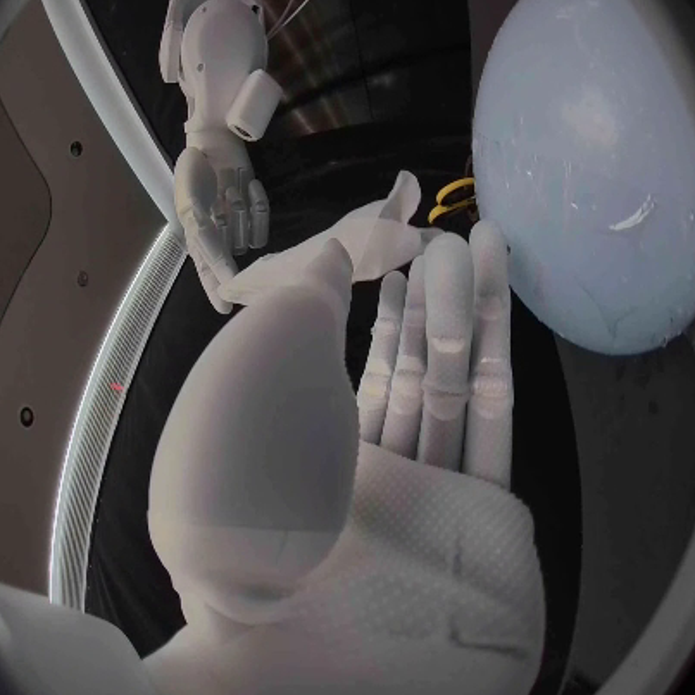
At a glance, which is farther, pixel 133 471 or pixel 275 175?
pixel 275 175

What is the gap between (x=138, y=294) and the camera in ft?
3.20

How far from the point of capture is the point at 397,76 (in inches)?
28.71

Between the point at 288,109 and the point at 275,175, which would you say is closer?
the point at 288,109

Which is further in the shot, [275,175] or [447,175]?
[275,175]

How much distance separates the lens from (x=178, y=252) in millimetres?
1178

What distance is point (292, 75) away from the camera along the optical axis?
0.73 metres

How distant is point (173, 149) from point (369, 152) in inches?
45.52

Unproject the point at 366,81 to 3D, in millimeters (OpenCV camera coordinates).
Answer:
(101, -919, 761)

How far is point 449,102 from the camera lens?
756mm

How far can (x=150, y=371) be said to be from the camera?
0.96 metres

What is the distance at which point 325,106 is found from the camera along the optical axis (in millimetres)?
850

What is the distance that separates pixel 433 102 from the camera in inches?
30.59

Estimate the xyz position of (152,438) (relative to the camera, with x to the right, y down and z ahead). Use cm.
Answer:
(-86.4, 34.3, 79.5)

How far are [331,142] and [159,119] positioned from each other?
102.0 centimetres

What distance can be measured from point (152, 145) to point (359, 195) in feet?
4.06

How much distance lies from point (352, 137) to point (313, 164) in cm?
23.8

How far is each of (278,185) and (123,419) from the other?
1.38 metres

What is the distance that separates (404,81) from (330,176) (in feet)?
1.65

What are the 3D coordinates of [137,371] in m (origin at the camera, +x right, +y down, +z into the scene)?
(-1.195, 0.127, 1.000)

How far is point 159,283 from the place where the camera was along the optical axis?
109.2 cm
